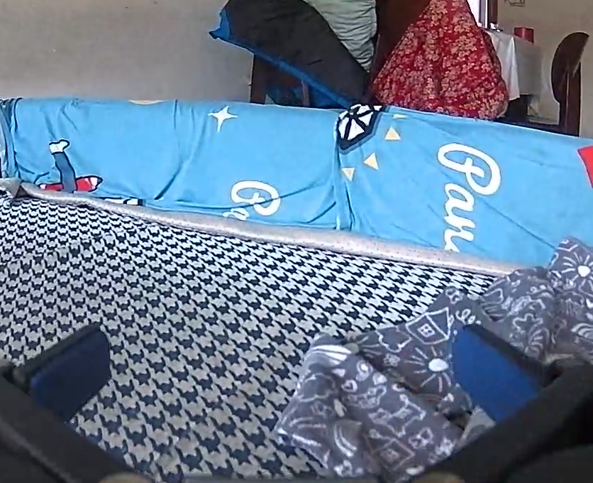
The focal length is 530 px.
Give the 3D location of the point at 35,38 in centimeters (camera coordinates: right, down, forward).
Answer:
(-76.5, -58.5, 133.3)

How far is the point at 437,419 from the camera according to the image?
35.2 centimetres

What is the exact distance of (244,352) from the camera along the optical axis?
470 mm

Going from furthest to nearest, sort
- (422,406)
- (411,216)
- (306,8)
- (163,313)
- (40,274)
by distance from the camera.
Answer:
1. (306,8)
2. (411,216)
3. (40,274)
4. (163,313)
5. (422,406)

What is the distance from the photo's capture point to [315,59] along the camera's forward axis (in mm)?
1648

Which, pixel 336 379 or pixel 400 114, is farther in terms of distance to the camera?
pixel 400 114

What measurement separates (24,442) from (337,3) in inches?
67.67

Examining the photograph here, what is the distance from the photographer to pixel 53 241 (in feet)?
2.23

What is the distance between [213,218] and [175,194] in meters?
0.09

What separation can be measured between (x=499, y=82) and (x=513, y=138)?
93.7cm

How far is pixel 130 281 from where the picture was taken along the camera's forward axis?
1.928ft

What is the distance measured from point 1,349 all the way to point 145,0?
59.56 inches

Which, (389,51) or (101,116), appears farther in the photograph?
(389,51)

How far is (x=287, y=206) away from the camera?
728 mm

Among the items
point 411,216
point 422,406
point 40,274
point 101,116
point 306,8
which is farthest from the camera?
point 306,8

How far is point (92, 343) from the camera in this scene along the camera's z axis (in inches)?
4.82

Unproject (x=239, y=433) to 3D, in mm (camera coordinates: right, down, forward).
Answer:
(-40, 140, 365)

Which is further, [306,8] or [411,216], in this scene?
[306,8]

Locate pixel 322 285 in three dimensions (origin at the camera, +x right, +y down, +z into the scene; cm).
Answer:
(2.9, 4.8, 58.6)

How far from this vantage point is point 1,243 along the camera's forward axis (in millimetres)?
658

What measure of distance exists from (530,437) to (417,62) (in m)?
1.59

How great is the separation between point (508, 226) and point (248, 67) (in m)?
1.69

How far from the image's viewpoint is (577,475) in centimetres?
6.0
